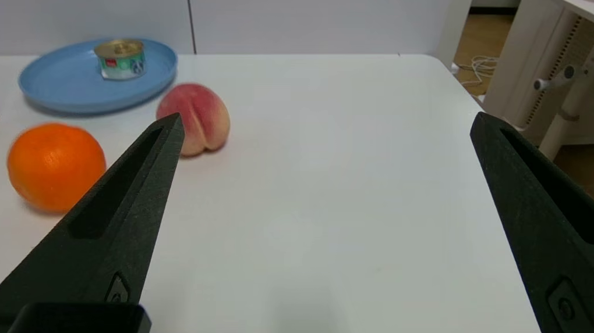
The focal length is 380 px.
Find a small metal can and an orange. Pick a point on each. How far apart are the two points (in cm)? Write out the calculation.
Small metal can: at (120, 56), depth ≈ 49.9 cm
Orange: at (56, 165), depth ≈ 30.1 cm
Difference across the image ≈ 13.8 cm
Depth difference = 49.9 − 30.1 = 19.8 cm
Straight-line distance = √(difference across the image² + depth difference²) = √(13.8² + 19.8²) = 24.1 cm
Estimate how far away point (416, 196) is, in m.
0.37
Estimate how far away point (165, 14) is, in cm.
57.0
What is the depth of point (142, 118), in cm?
46.1
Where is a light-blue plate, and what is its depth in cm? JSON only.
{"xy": [64, 85], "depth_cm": 50.7}
